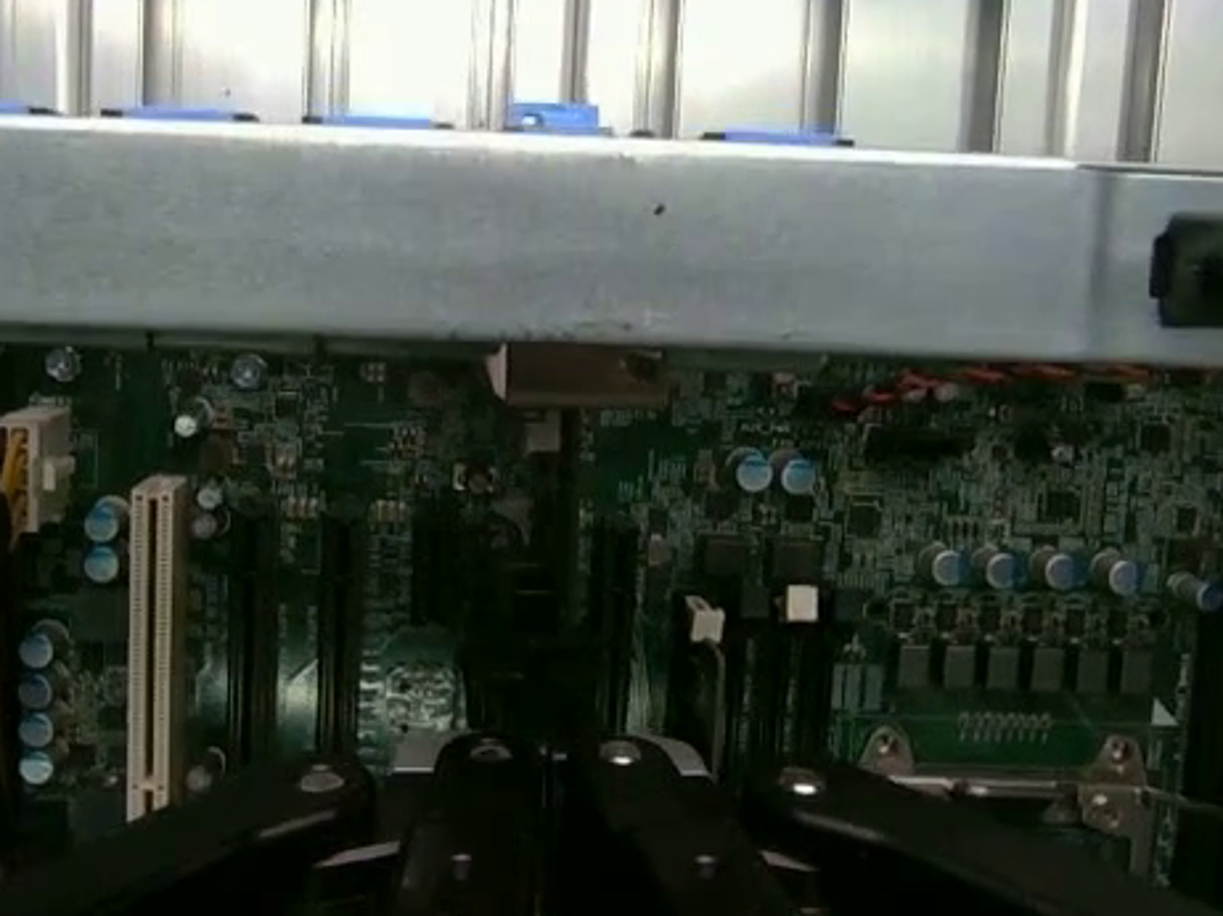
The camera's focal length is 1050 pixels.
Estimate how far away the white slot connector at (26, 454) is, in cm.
21.7
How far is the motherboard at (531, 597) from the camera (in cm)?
24.5
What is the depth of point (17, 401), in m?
0.237
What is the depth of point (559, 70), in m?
0.253
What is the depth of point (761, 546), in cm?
23.9
